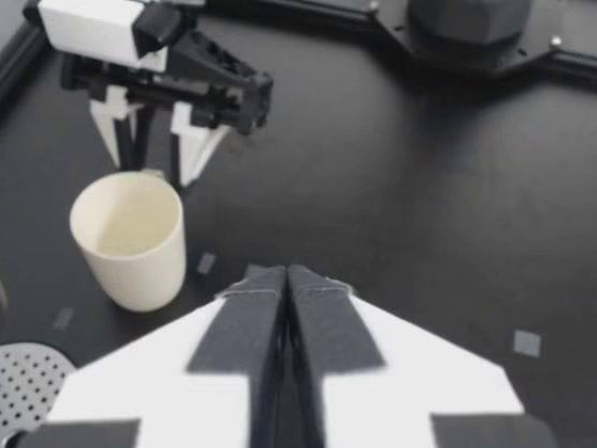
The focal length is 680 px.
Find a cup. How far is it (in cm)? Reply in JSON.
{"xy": [128, 216], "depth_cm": 50.6}
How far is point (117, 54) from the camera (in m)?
0.39
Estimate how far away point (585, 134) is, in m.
0.61
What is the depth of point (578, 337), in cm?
49.9
